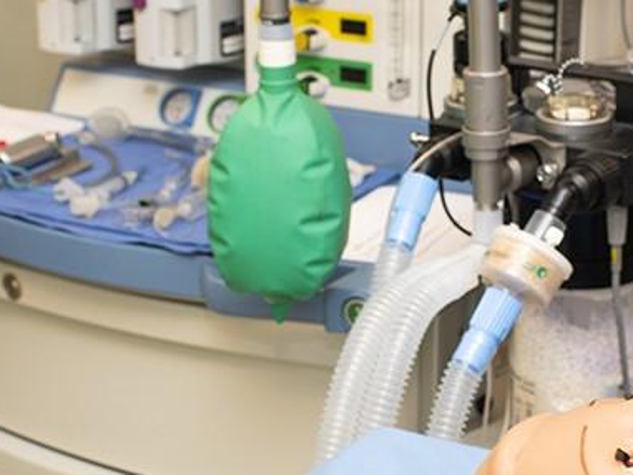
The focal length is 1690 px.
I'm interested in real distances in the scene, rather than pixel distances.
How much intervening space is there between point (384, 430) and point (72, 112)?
3.16ft

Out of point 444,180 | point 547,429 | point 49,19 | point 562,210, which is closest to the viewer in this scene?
point 547,429

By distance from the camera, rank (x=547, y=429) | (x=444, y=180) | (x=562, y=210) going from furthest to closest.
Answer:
(x=444, y=180) → (x=562, y=210) → (x=547, y=429)

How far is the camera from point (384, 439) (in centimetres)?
142

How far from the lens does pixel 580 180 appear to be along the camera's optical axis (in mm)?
1422

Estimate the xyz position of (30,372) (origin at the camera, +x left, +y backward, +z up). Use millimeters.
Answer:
(335, -1998, -159)

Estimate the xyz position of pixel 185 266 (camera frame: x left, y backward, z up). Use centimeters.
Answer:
(13, -175, -3)

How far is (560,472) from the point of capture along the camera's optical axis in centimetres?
105

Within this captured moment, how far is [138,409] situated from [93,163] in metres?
0.32

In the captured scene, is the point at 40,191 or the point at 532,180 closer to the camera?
the point at 532,180

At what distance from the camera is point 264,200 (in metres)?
1.55

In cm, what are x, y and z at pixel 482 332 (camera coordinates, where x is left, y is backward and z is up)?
(-14, -137, -8)

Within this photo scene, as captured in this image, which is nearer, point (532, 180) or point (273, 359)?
point (532, 180)

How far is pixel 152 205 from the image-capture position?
1.88 metres

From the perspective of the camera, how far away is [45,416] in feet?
6.56

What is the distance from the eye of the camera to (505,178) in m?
1.46

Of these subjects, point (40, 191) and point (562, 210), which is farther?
point (40, 191)

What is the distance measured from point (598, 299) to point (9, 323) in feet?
2.44

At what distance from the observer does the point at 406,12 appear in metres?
1.96

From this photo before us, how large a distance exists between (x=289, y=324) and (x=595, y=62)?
49 cm

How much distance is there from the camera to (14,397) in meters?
2.03

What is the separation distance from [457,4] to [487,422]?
0.44m

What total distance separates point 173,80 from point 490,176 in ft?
2.77
